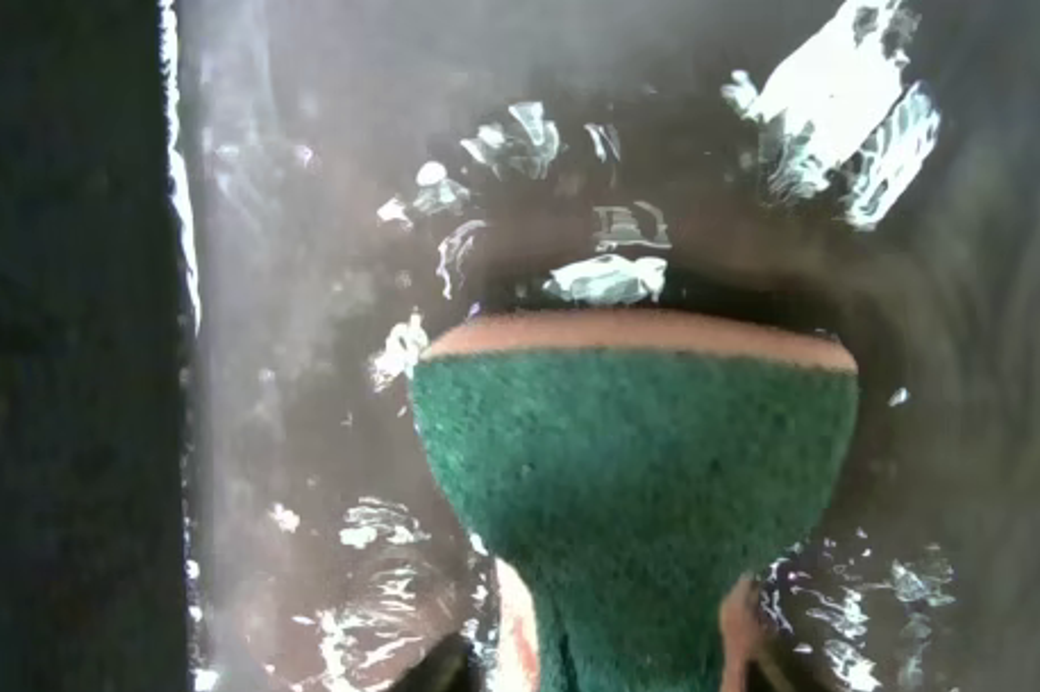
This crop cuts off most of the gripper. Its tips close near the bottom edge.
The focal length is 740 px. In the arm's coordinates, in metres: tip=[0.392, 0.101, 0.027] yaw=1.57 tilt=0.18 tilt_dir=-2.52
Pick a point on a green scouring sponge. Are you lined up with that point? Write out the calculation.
Green scouring sponge: pixel (636, 432)
Where the gripper would land: (605, 675)
Error right in the image ~ 0.003 m
Error up in the image ~ 0.033 m
Image right, in the arm's axes = (cos(yaw), sin(yaw)) = (cos(1.57), sin(1.57)) = (0.001, 1.000)
Image up, in the arm's axes = (-sin(yaw), cos(yaw)) = (-1.000, 0.001)
Move = error right * image right + error up * image up = 0.003 * (0.001, 1.000) + 0.033 * (-1.000, 0.001) = (-0.033, 0.003) m
New position = tip + move = (0.392, 0.101) + (-0.033, 0.003) = (0.359, 0.104) m
Distance to move = sqrt((-0.033)**2 + 0.003**2) = 0.033 m
Lined up (within 0.02 m)? 0.033 >= 0.02, so no
